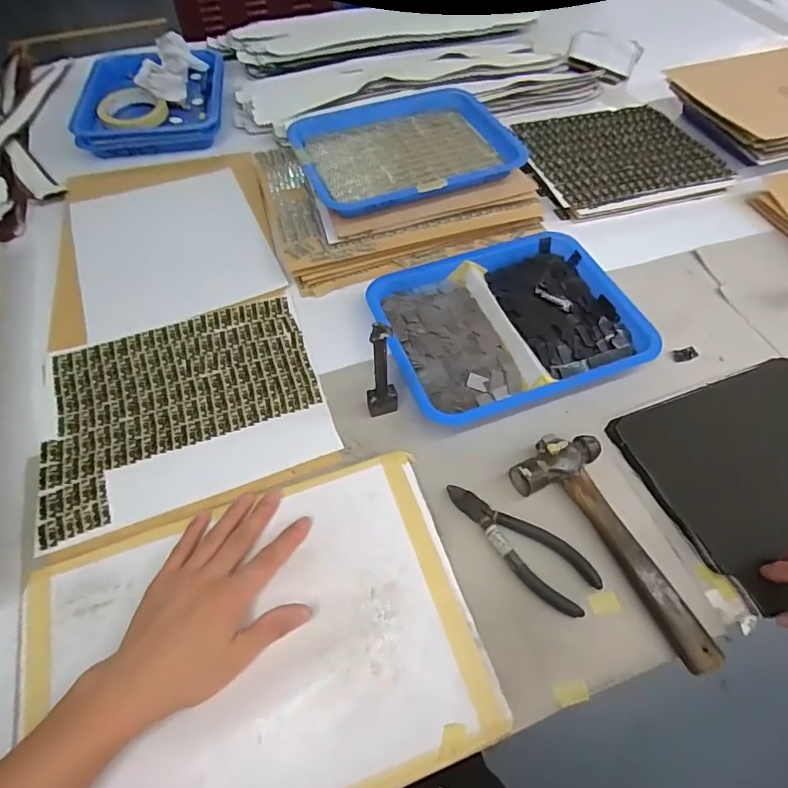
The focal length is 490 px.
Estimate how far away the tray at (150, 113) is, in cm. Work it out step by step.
Edges: (70, 117), (221, 117)
Real size ≈ 25.4 cm
Size in the image = 221 - 70 = 151 px
Depth = focal length * real size / size in the image = 490 * 25.4 / 151 = 82.4 cm
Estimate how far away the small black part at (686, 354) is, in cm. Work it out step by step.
Edges: (672, 358), (698, 352)
Real size ≈ 3.0 cm
Size in the image = sqrt((698 - 672)^2 + (358 - 352)^2) = 27 px
Depth = focal length * real size / size in the image = 490 * 3.0 / 27 = 54.4 cm
